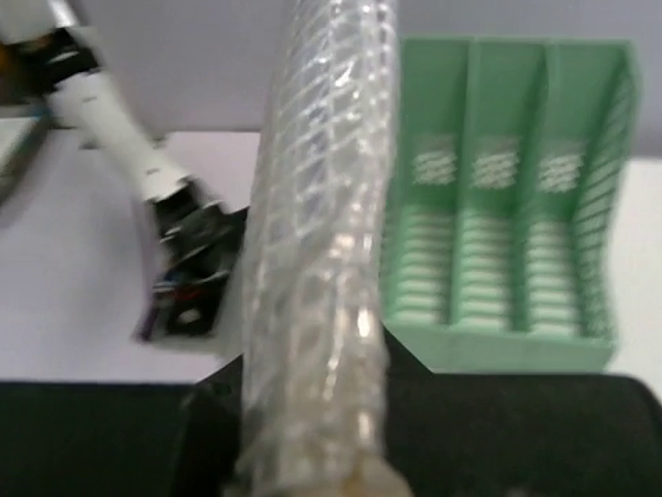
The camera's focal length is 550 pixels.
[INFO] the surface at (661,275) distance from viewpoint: 67.2 centimetres
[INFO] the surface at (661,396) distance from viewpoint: 57.5 centimetres
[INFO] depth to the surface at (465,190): 73.5 centimetres
